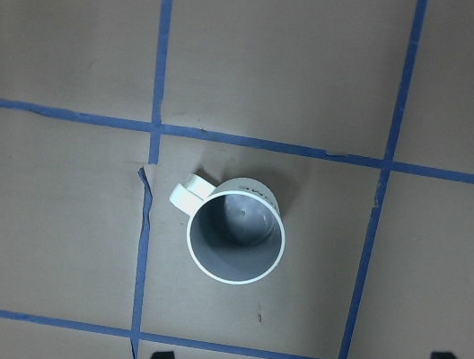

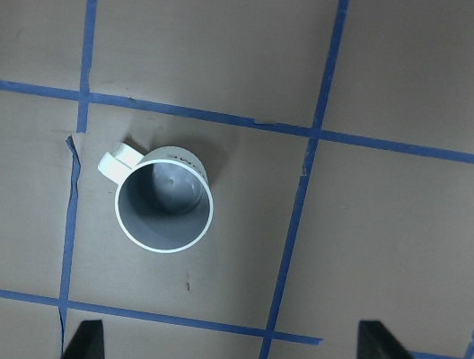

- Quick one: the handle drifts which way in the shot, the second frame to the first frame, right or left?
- Right.
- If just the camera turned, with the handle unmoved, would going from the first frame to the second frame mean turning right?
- Yes.
